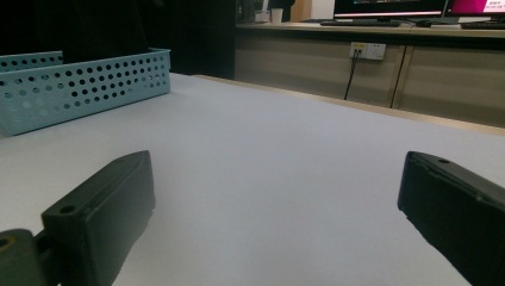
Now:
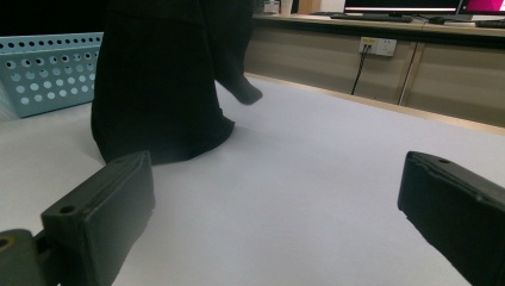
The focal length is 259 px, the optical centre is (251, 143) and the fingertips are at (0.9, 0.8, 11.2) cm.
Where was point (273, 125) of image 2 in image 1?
[266, 131]
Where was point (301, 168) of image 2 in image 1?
[295, 172]
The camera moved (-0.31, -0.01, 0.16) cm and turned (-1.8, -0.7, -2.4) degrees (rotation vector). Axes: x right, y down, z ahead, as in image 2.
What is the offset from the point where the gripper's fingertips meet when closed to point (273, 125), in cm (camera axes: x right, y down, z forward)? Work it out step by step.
Same point in image 1: (266, 131)
Lens distortion: small
Corrected for the turn = (266, 131) rotated by (1.8, 0.7, 2.4) degrees = (270, 124)
Shift in x = 270 - 273 = -3 px, too small to triangulate
Depth ≈ 35.4 cm
Right of the camera = (x - centre x) × depth / focal length = (273 - 251) × 35.4 / 259 = 3.0 cm
Down from the camera = (y - centre y) × depth / focal length = (125 - 143) × 35.4 / 259 = -2.5 cm
From the fingertips = (right, down, depth) - fingertips = (3.0, -2.5, 35.4) - (0.9, 0.8, 11.2) = (2.1, -3.3, 24.2) cm
Is that point where the fingertips would close? no
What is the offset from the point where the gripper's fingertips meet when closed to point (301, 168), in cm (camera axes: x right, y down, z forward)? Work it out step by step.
Same point in image 1: (295, 172)
Lens distortion: small
Corrected for the turn = (295, 172) rotated by (1.8, 0.7, 2.4) degrees = (297, 166)
Shift in x = 297 - 301 = -4 px, too small to triangulate
Depth ≈ 26.5 cm
Right of the camera = (x - centre x) × depth / focal length = (301 - 251) × 26.5 / 259 = 5.1 cm
Down from the camera = (y - centre y) × depth / focal length = (168 - 143) × 26.5 / 259 = 2.6 cm
From the fingertips = (right, down, depth) - fingertips = (5.1, 2.6, 26.5) - (0.9, 0.8, 11.2) = (4.2, 1.8, 15.3) cm
Is that point where the fingertips would close? no
